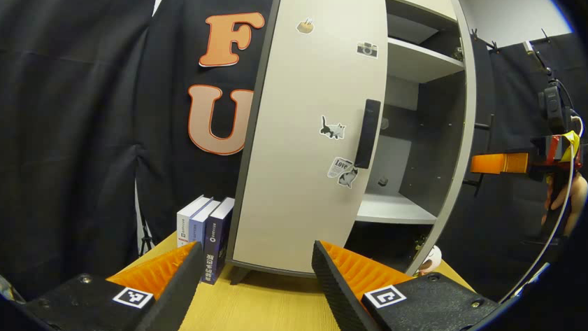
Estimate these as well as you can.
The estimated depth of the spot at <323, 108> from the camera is 43.6 centimeters.
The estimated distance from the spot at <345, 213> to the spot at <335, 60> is 37.8 centimeters.
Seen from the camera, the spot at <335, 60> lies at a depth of 41.3 centimeters.
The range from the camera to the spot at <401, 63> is 51.1 centimeters.
